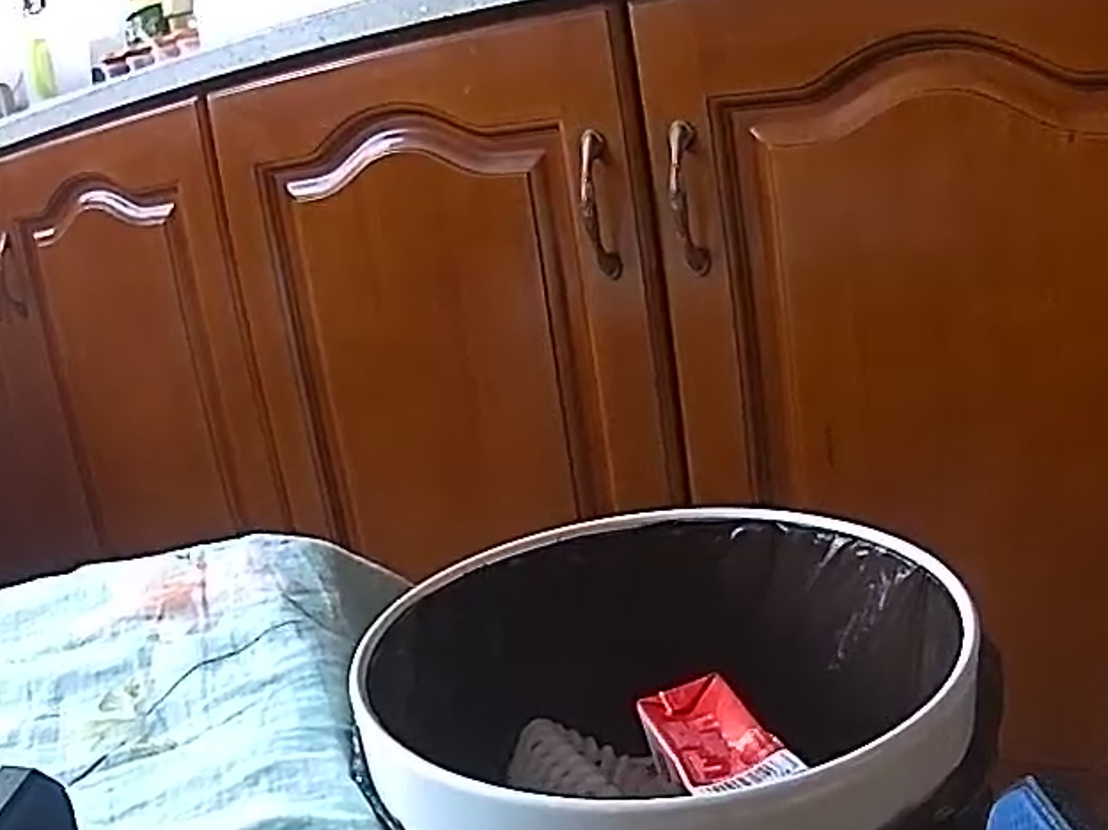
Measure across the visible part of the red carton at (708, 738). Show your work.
Actual size ~ 3.3 cm
Edge pixels: (659, 758), (758, 719)
Size in pixels = sqrt((758 - 659)**2 + (758 - 719)**2) = 106 px
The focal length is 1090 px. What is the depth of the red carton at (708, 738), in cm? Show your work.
Depth = focal length * actual size / size in pixels = 1090 * 3.3 / 106 = 33.9 cm
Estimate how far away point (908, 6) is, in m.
0.630
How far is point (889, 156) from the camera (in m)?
0.676
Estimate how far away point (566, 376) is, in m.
0.858
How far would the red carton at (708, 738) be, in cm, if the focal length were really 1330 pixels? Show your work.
Depth = focal length * actual size / size in pixels = 1330 * 3.3 / 106 = 41.4 cm
